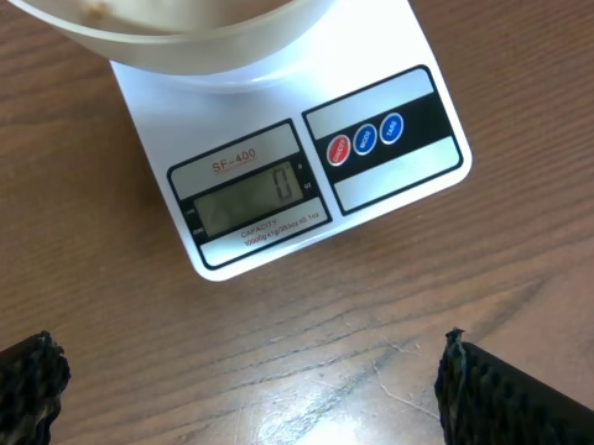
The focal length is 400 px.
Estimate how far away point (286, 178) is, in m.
0.199
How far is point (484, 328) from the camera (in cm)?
20.8
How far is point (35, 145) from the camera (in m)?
0.223
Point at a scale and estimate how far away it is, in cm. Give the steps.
Pixel: (305, 141)
Edge pixels: (154, 176), (437, 66)
Apparent size = √((437 − 154)² + (176 − 66)²) = 304 px
Real size ≈ 15.0 cm
Depth = focal length × real size ÷ apparent size = 400 × 15.0 ÷ 304 = 19.7 cm
